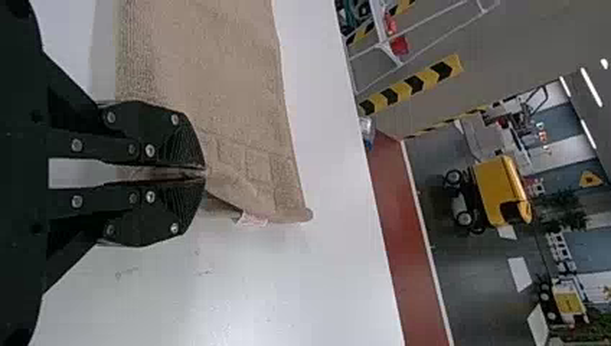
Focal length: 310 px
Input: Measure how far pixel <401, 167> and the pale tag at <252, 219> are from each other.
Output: 2.8 meters
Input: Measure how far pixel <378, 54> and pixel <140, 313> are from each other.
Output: 2.4 meters
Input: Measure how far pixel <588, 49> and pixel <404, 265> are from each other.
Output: 1.8 meters
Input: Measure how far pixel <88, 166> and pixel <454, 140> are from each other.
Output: 5.7 meters
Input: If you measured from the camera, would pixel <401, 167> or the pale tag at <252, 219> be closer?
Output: the pale tag at <252, 219>
